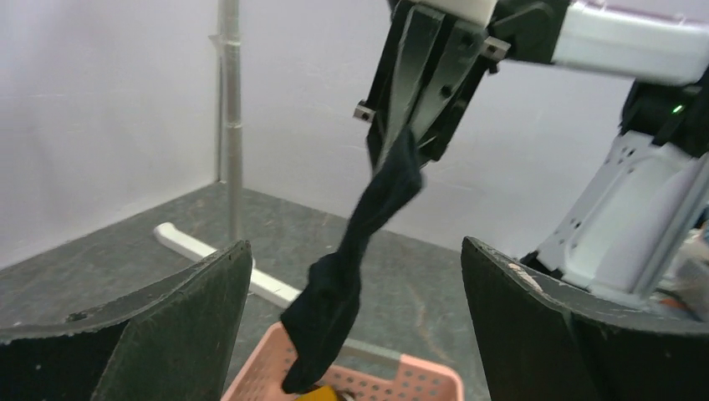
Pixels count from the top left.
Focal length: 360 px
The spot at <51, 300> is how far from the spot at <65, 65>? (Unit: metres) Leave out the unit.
0.358

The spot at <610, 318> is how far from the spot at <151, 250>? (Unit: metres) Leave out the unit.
0.691

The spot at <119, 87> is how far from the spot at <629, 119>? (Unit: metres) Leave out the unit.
0.795

